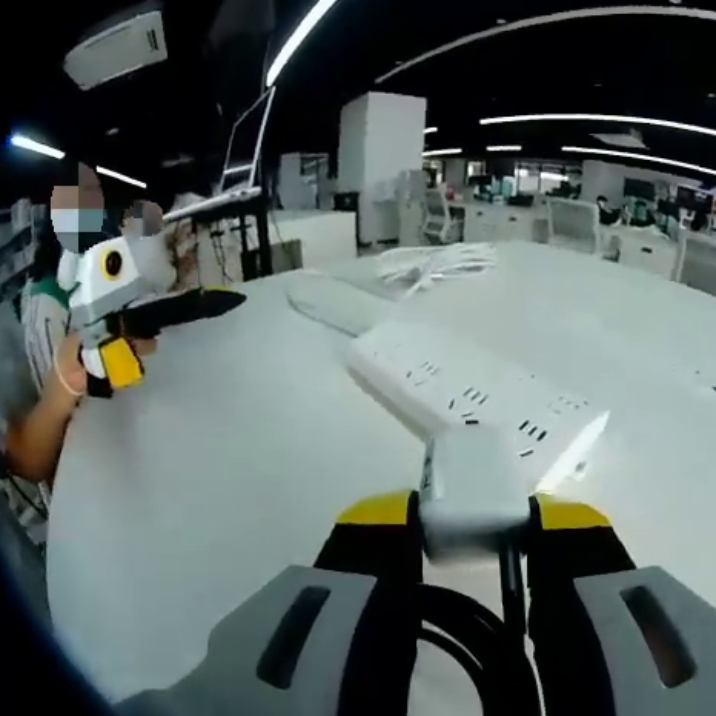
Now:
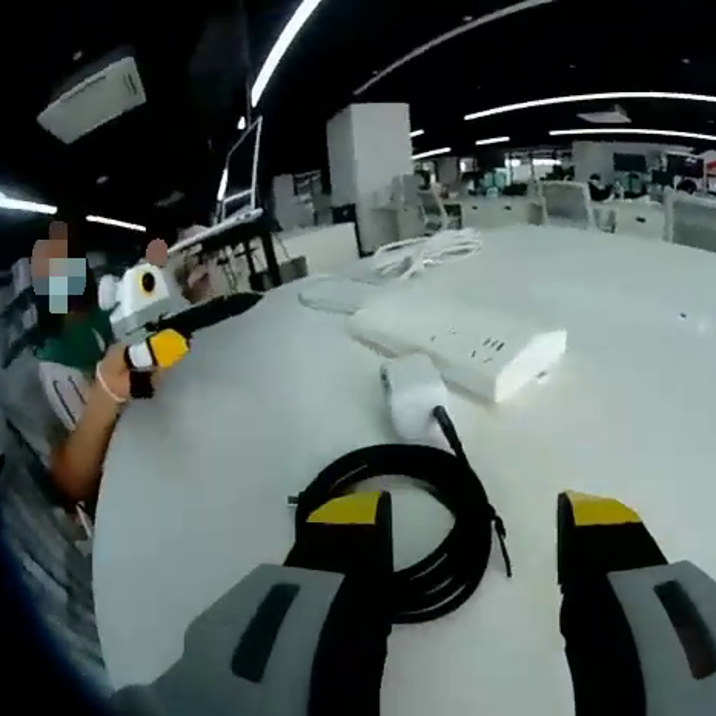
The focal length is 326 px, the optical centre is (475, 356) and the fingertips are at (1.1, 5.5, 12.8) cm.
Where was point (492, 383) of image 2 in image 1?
[533, 486]
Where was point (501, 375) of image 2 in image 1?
[544, 478]
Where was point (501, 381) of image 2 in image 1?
[542, 483]
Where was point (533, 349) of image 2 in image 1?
[579, 441]
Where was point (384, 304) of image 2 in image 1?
[389, 329]
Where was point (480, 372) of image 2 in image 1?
[518, 471]
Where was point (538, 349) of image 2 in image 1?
[583, 440]
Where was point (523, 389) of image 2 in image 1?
[560, 486]
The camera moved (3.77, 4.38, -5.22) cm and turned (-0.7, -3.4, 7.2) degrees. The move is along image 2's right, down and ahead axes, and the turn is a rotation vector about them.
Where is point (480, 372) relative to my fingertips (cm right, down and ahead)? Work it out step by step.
In image 1: (518, 471)
Lens distortion: small
With the camera's turn undone = (518, 471) rotated by (0.7, 3.4, -7.2) degrees = (552, 460)
Shift in y = 460 - 372 = 88 px
Pixels from centre = 460 - 356 = 104 px
Depth = (focal length × move down - pixels from centre × move ahead) / shift = (326 × 4.38 - 104 × (-5.22)) / 88 = (1427.88 - (-542.88)) / 88 = 1970.76 / 88 = 22.4 cm
Right of the camera = (x - centre x) × depth / focal length = (480 - 475) × 22.4 / 326 = 0.3 cm
Down from the camera = (y - centre y) × depth / focal length = (372 - 356) × 22.4 / 326 = 1.1 cm
From the fingertips = (right, down, depth) - fingertips = (0.3, 1.1, 22.4) - (1.1, 5.5, 12.8) = (-0.8, -4.4, 9.6) cm
Would the fingertips close on that exact spot? no
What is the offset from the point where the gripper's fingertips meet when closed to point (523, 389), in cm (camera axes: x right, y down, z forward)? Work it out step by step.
In image 1: (560, 486)
Lens distortion: too large to triangulate
Depth by eye ≈ 23.6 cm
Right of the camera = (x - centre x) × depth / focal length = (523 - 475) × 23.6 / 326 = 3.5 cm
Down from the camera = (y - centre y) × depth / focal length = (389 - 356) × 23.6 / 326 = 2.4 cm
From the fingertips = (right, down, depth) - fingertips = (3.5, 2.4, 23.6) - (1.1, 5.5, 12.8) = (2.4, -3.1, 10.8) cm
Would the fingertips close on that exact spot? no
